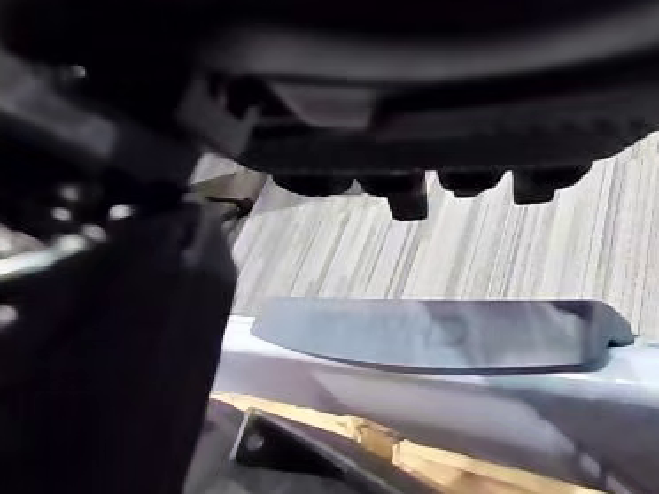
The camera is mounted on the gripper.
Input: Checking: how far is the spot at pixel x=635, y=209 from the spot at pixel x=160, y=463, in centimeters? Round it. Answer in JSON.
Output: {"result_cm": 89}
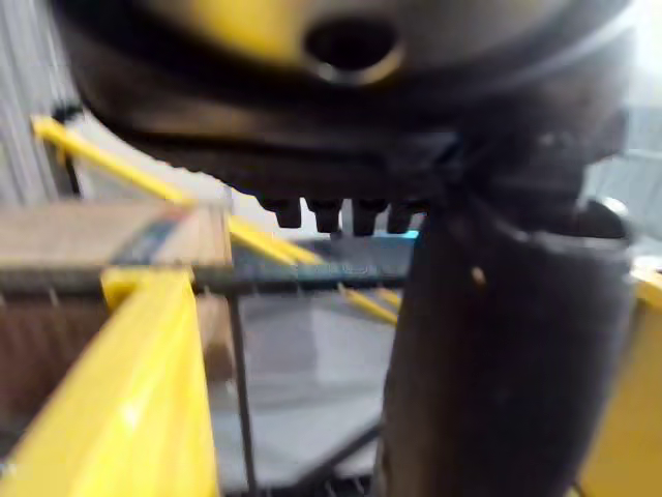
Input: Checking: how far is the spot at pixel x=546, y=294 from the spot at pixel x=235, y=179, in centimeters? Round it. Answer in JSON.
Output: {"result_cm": 7}
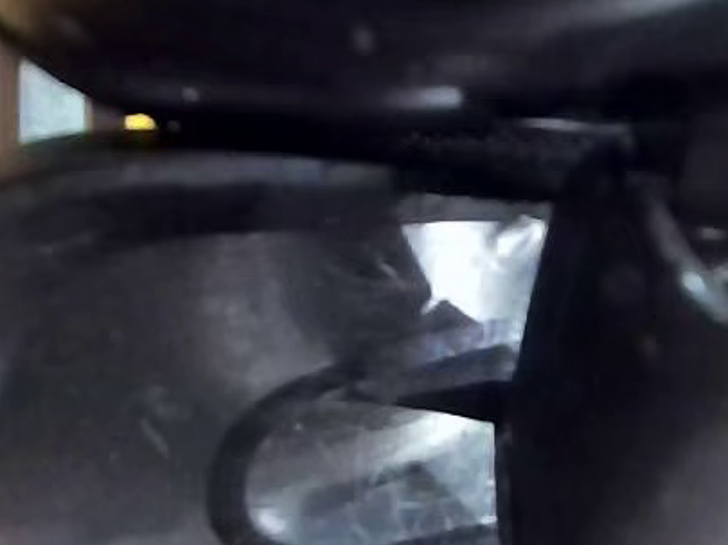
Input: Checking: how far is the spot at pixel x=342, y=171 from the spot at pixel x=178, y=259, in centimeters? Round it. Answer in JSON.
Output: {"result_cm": 3}
